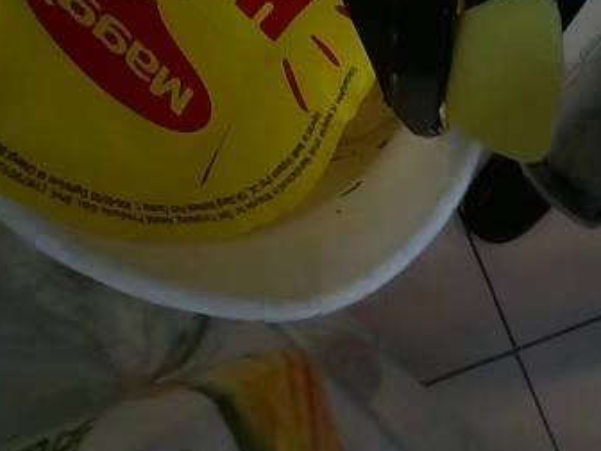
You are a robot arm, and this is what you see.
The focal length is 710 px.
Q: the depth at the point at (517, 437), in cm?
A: 61.0 cm
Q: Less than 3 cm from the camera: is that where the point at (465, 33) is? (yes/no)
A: no
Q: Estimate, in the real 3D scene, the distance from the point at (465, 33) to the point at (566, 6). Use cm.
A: 1.2 cm
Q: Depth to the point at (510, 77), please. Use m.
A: 0.077 m
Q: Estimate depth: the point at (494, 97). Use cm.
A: 8.0 cm
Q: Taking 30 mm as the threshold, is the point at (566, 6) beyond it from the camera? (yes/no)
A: yes
